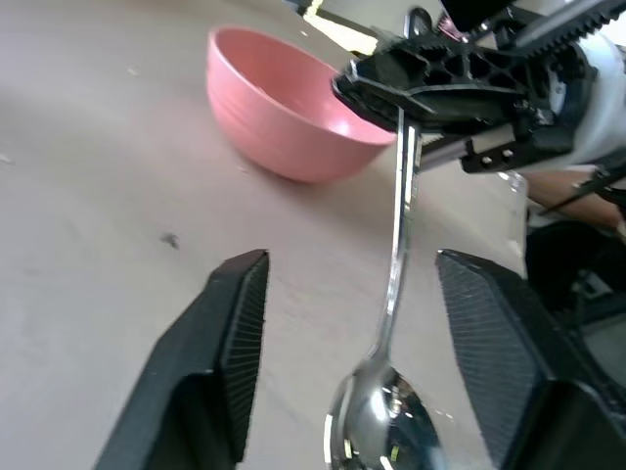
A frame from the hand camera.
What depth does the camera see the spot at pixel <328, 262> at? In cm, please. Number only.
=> 21.7
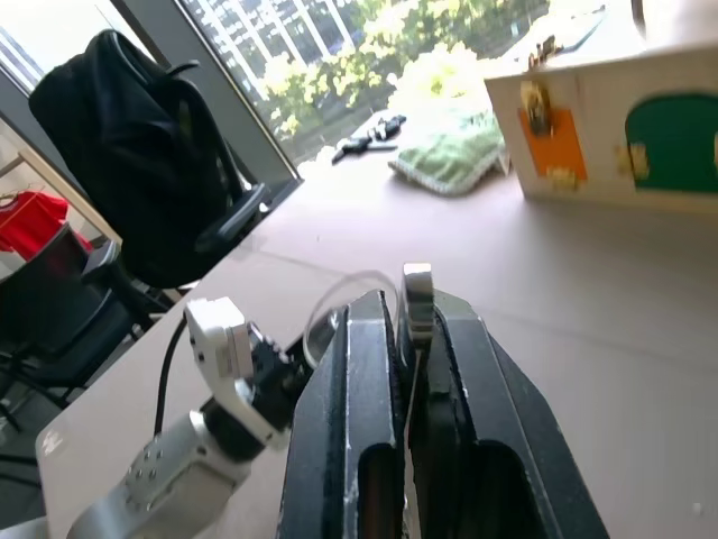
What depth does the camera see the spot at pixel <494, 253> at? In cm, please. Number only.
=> 41.3
